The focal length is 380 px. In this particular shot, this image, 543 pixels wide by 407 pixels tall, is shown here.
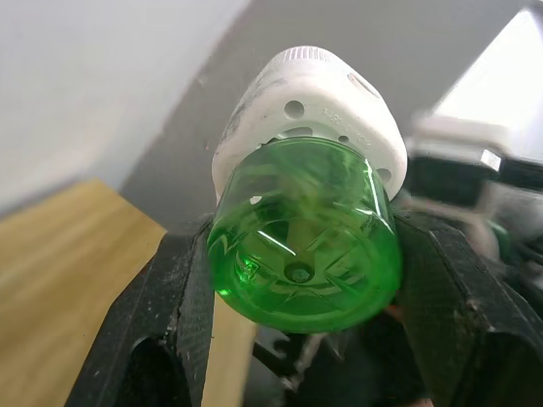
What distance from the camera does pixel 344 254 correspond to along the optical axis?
3.31 inches

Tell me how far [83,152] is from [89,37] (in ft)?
0.636

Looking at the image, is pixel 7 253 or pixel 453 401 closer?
pixel 453 401

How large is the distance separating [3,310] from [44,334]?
0.116 feet

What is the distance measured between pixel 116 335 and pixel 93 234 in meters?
0.405

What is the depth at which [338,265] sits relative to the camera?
0.086 meters

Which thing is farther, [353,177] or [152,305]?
[353,177]

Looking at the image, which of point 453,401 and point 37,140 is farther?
point 37,140

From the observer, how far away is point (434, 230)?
0.079 m

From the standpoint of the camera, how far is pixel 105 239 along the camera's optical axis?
43.2 centimetres

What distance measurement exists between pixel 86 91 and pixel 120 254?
0.176 m

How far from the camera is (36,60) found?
27.9 centimetres

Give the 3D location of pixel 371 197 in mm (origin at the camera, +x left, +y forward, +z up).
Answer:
(-22, 85, 1)

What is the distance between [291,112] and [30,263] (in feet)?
1.094

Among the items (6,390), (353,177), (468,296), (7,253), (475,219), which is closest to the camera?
(468,296)

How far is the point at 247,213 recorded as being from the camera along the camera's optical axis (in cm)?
8.1

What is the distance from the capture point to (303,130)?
106 mm

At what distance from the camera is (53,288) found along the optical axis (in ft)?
1.095

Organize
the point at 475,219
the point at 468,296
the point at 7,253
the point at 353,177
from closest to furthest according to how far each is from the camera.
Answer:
the point at 468,296 < the point at 353,177 < the point at 475,219 < the point at 7,253

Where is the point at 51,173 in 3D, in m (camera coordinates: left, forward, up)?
(0.251, 0.433, 0.034)

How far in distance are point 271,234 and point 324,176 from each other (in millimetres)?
18

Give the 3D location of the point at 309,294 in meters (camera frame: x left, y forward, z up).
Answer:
(-0.009, 0.090, -0.021)

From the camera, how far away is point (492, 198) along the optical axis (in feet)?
0.569
